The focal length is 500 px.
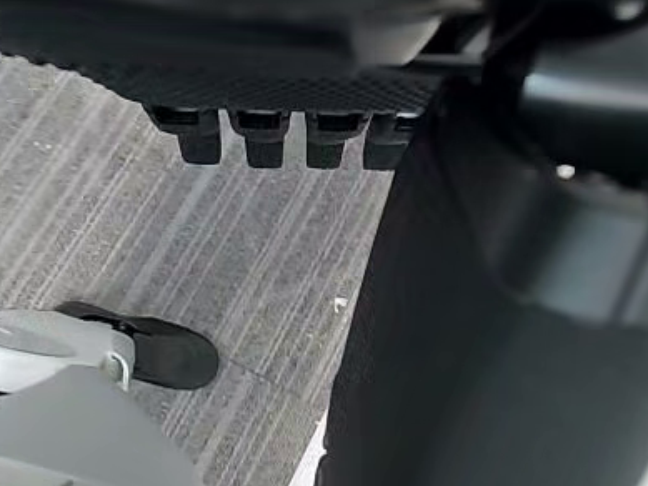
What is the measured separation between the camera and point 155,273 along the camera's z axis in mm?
590

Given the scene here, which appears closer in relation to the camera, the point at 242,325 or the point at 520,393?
the point at 520,393

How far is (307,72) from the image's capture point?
6.3 centimetres

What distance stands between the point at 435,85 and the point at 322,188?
0.59 metres

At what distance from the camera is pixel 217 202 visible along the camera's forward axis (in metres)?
0.62

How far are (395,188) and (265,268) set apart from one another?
0.57m

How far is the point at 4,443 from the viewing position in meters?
0.15

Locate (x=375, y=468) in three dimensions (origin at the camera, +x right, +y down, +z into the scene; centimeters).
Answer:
(0.7, 3.0, 6.9)

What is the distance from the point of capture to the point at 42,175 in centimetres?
56.0

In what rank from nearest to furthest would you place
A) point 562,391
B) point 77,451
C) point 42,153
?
point 562,391, point 77,451, point 42,153

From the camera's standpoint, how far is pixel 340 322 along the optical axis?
2.136 feet

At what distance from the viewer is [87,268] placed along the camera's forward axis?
0.57m

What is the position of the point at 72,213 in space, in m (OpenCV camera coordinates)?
(-0.293, -0.035, 0.567)

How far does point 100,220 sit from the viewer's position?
575 millimetres

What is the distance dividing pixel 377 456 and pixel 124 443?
145mm

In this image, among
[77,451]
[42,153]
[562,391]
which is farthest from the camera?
[42,153]

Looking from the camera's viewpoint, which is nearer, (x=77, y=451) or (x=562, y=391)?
(x=562, y=391)

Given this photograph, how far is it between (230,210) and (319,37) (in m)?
0.58

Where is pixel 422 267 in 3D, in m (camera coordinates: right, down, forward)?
(0.012, 0.003, 0.061)

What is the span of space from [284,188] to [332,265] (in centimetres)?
11.8

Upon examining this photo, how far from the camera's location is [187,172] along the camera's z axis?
609 millimetres

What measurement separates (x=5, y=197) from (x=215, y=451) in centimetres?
38.3
